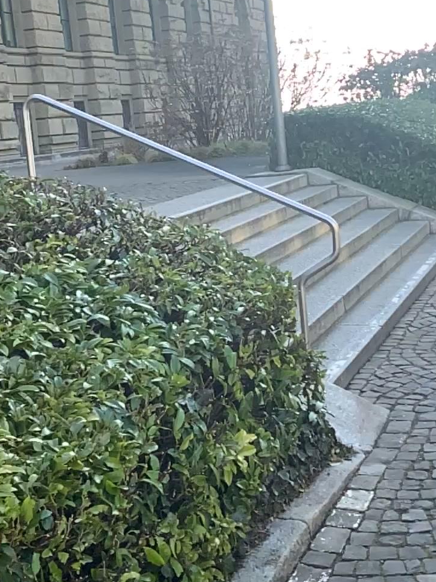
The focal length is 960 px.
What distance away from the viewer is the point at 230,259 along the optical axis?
4.27 m

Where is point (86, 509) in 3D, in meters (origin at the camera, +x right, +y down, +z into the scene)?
(-0.33, 0.55, 2.49)

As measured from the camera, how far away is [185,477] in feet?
10.1

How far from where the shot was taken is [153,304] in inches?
141

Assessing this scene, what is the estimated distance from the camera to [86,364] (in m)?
2.93

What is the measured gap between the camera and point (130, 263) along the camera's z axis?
3794 millimetres

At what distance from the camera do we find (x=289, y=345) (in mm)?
4254

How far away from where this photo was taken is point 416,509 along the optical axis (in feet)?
12.7

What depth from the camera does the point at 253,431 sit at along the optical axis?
3.60m

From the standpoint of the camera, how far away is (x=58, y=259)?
11.6 ft
